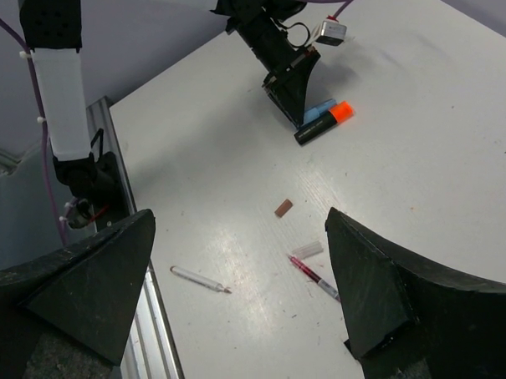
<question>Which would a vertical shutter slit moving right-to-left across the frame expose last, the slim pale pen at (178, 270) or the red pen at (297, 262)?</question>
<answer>The slim pale pen.</answer>
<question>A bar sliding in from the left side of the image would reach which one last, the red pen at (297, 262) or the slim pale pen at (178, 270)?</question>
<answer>The red pen.</answer>
